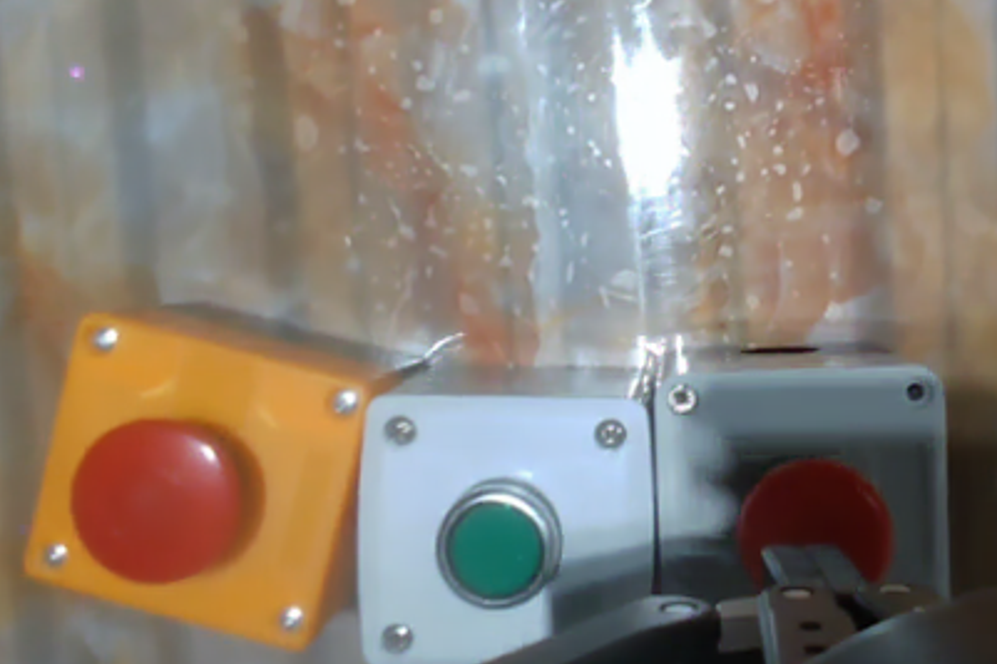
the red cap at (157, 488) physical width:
3.9 cm
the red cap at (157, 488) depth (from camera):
27.0 cm
